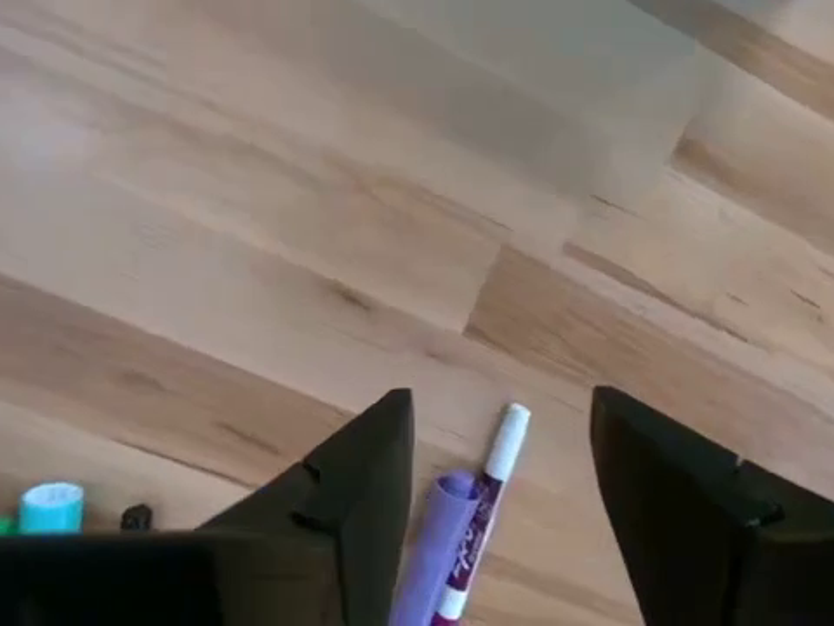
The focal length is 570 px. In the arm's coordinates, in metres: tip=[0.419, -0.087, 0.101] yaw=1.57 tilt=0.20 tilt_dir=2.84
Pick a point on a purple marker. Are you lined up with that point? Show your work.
Purple marker: at (478, 524)
Spot straight below the gripper: (462, 314)
Gap right in the picture ≈ 0.006 m
Gap up in the picture ≈ -0.082 m
Picture right, in the arm's axes = (cos(yaw), sin(yaw)) = (cos(1.57), sin(1.57)) = (0.001, 1.000)
Picture up, in the arm's axes = (-sin(yaw), cos(yaw)) = (-1.000, 0.001)
Move = gap right · picture right + gap up · picture up = 0.006 · (0.001, 1.000) + (-0.082) · (-1.000, 0.001) = (0.082, 0.006) m
Target = tip + move = (0.419, -0.087) + (0.082, 0.006) = (0.501, -0.081) m
Distance to move = √(0.082² + 0.006²) = 0.082 m
Lined up (within 0.02 m)? 0.082 ≥ 0.02, so no
